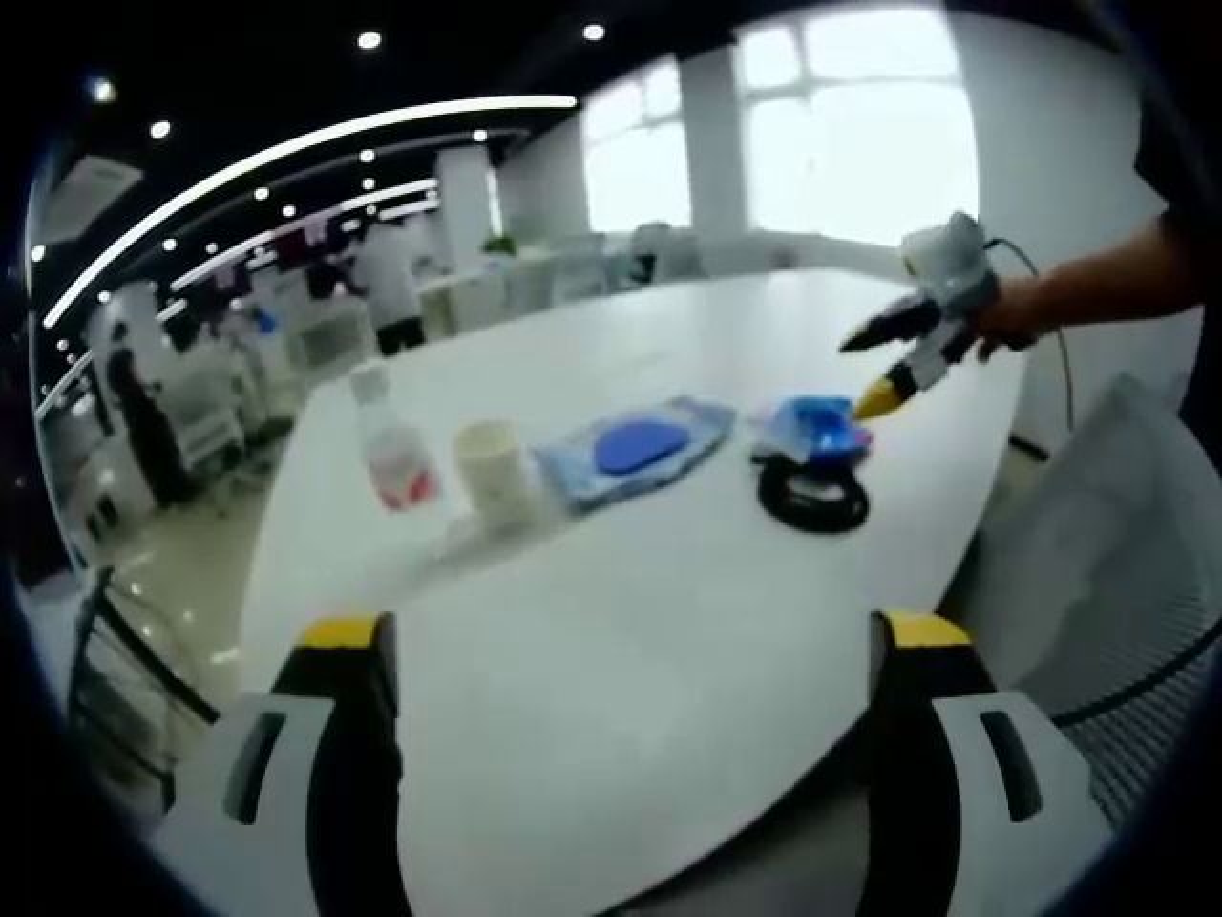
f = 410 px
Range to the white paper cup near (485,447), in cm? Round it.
33 cm.
